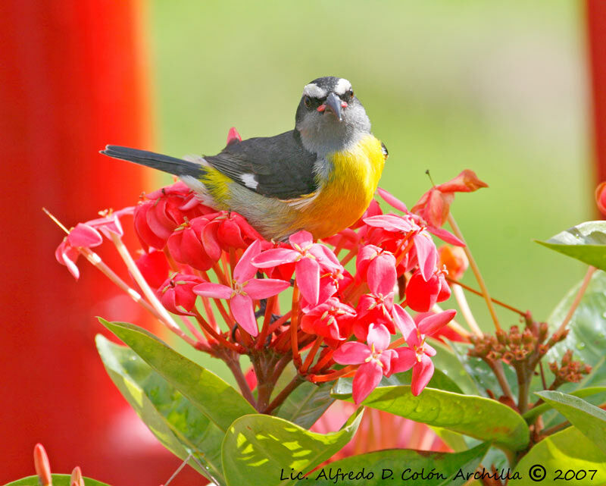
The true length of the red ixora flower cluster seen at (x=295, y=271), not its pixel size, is 12.2 centimeters.
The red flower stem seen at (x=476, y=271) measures 0.2 centimeters across.
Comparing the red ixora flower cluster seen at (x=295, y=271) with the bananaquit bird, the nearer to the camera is the red ixora flower cluster.
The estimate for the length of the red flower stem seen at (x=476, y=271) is 4.2 centimeters.
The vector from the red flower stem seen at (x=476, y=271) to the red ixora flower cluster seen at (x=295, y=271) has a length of 8.0 centimeters.
